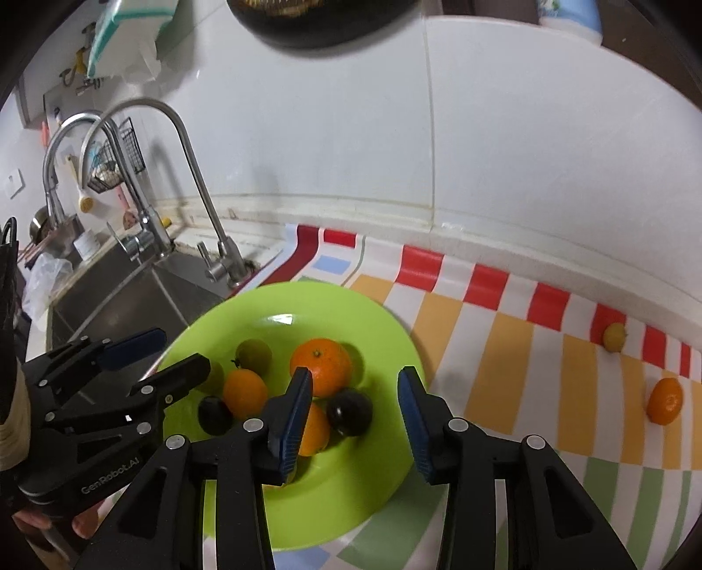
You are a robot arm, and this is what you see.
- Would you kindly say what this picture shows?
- This picture shows a robotic gripper above a plate of fruit on a kitchen counter beside a sink.
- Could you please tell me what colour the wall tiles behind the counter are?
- The wall tiles are white.
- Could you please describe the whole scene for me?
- A black robotic gripper is reaching over a plate of round fruits, which sits on a patterned cloth covering a kitchen counter. Two more small round items rest on the cloth to the right. On the left there is a metal sink with curved taps, and a tiled wall runs along the back.
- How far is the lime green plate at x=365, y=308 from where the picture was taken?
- 21.8 centimeters, roughly.
